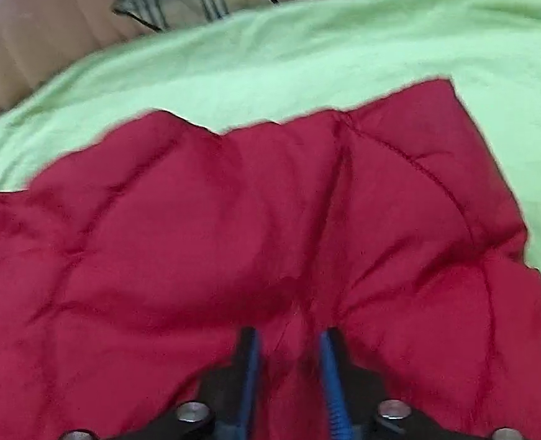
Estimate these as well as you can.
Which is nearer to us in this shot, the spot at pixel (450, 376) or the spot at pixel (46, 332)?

the spot at pixel (450, 376)

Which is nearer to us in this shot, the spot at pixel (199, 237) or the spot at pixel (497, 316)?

the spot at pixel (497, 316)

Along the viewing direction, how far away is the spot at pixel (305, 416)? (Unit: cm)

10.1 cm

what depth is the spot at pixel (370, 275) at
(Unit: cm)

12.0 cm

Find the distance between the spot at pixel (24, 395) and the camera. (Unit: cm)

11.6 cm

